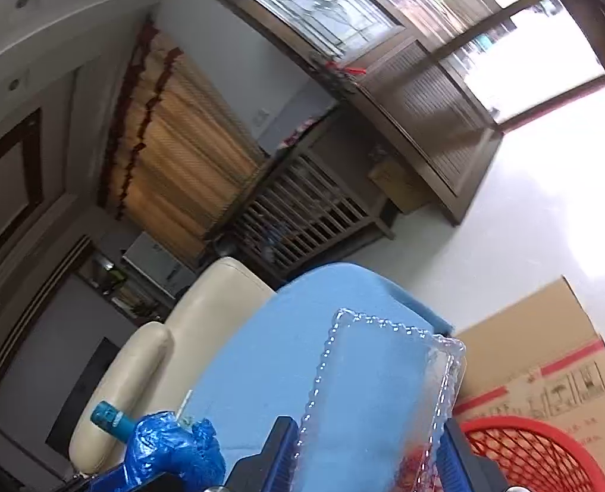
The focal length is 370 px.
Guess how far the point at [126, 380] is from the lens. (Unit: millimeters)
Close to 950 millimeters.

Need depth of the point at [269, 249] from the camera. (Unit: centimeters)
The camera is 295.8 centimeters from the point at [269, 249].

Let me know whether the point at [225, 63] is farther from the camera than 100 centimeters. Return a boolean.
true

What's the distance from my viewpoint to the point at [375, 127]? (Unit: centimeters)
The depth is 162.0 centimeters.

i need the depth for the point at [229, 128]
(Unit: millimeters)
Somewhere near 3109 millimeters.

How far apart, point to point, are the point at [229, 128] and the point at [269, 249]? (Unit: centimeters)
My estimate is 116.0 centimeters.

